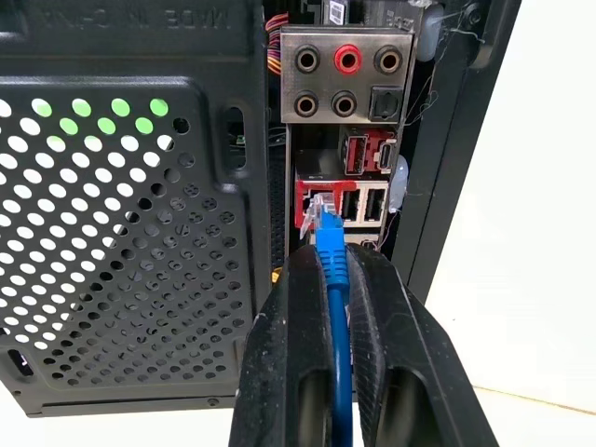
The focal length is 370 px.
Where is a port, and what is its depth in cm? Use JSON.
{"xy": [375, 197], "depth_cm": 11.7}
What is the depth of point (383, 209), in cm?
11.7
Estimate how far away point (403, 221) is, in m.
0.134
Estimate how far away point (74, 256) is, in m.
0.120
